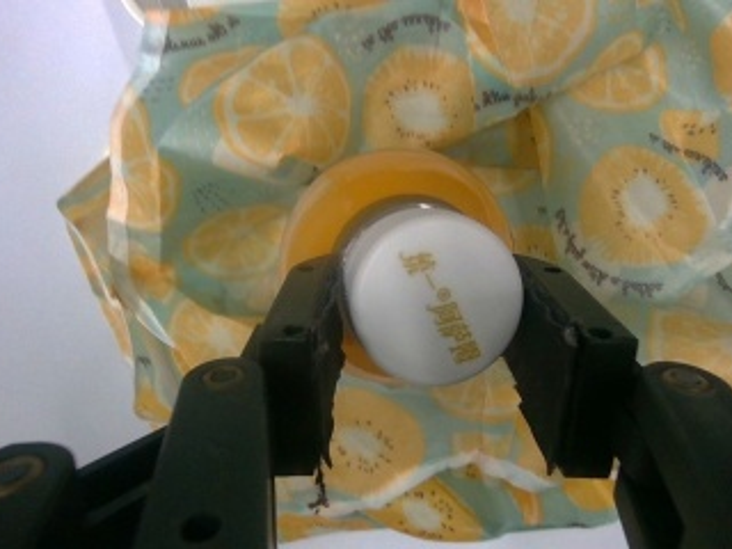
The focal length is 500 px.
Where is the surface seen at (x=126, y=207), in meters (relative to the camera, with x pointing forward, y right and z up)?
(0.186, -0.089, 0.025)

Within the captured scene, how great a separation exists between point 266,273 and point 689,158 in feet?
0.595

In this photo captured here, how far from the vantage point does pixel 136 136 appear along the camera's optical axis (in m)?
0.164

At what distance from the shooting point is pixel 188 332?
198 millimetres

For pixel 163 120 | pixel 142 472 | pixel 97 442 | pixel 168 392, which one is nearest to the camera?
pixel 142 472

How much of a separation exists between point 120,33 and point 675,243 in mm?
248

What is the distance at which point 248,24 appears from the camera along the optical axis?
0.585 feet

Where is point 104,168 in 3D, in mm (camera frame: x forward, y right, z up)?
(188, -99, 40)

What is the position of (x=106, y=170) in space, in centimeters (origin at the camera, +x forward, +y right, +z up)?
(18.8, -9.8, 3.9)

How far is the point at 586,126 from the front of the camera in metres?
0.192

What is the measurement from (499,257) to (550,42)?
0.129 metres

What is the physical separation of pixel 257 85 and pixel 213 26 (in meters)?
0.042

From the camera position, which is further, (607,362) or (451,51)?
(451,51)

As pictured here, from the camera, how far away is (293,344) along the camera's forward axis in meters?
0.073

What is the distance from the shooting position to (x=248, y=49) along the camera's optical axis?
172 mm

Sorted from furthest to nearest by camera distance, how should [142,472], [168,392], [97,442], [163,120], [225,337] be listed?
[97,442] > [168,392] > [225,337] > [163,120] > [142,472]

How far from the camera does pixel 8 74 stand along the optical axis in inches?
8.77

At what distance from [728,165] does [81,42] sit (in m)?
0.270

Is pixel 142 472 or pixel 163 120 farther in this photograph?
pixel 163 120

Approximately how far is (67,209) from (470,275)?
0.167m

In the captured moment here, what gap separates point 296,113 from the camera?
0.151 m

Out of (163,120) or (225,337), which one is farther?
(225,337)

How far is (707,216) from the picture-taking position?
0.176 m
